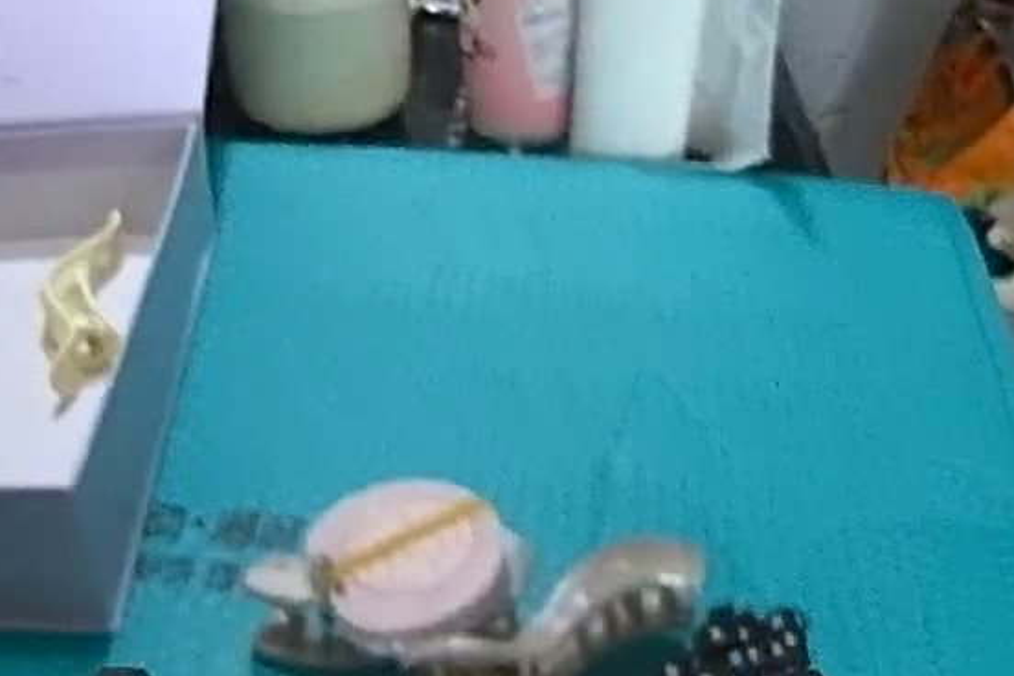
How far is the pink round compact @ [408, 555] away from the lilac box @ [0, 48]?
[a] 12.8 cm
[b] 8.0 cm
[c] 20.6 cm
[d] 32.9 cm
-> [d] 32.9 cm
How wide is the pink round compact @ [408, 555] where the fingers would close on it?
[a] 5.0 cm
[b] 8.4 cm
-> [a] 5.0 cm
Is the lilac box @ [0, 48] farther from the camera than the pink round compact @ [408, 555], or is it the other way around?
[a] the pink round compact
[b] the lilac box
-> [b] the lilac box
